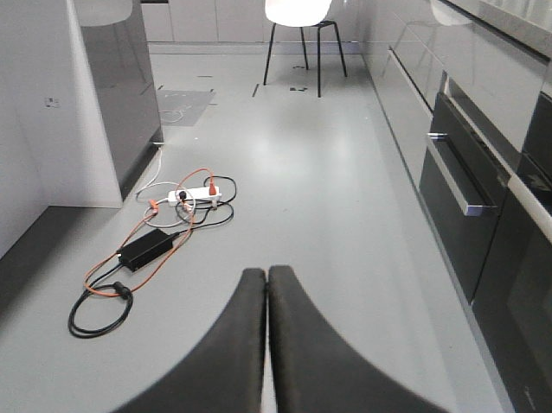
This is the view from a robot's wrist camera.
**Question:** Between the surface at (207, 207) and the surface at (67, 66), what's closest to the camera?
**Answer:** the surface at (67, 66)

**Question:** please estimate depth for the surface at (201, 323)
**Answer:** 1.28 m

**Question:** What distance is the surface at (30, 206) from the camera at?
**Answer:** 1.68 m

